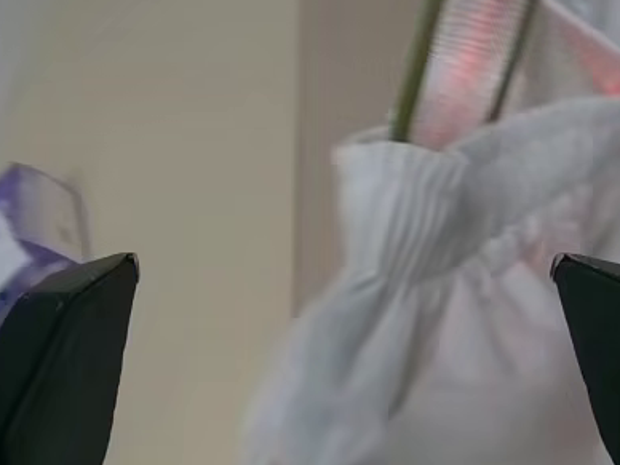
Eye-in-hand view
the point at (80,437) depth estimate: 0.074 metres
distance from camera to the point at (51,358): 0.067 metres
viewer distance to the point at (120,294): 0.093 metres
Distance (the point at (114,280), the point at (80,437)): 0.024 metres
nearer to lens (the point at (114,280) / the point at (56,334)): the point at (56,334)
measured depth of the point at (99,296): 0.082 metres
